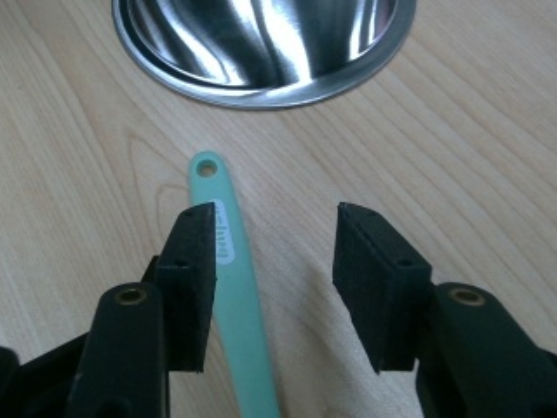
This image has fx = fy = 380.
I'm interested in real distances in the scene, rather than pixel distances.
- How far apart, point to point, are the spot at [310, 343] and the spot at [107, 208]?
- 9.1 cm
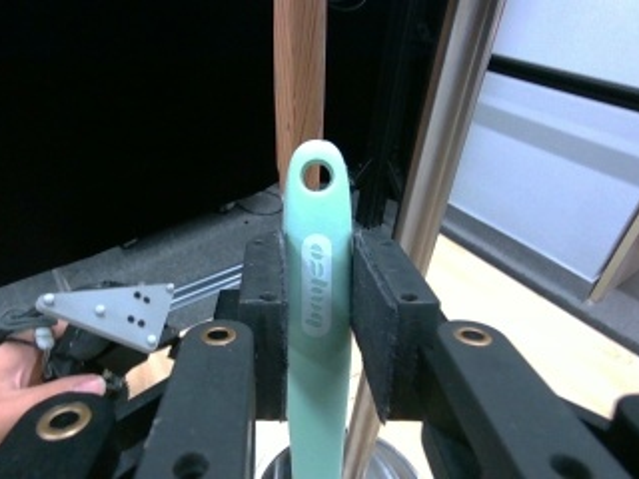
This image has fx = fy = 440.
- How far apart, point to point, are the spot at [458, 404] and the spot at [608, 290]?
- 168.4 cm
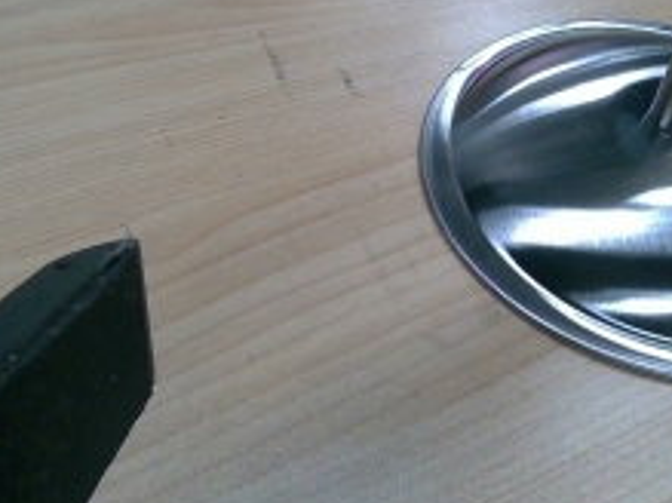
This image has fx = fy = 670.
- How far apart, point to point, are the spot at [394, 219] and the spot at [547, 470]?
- 7.9 cm
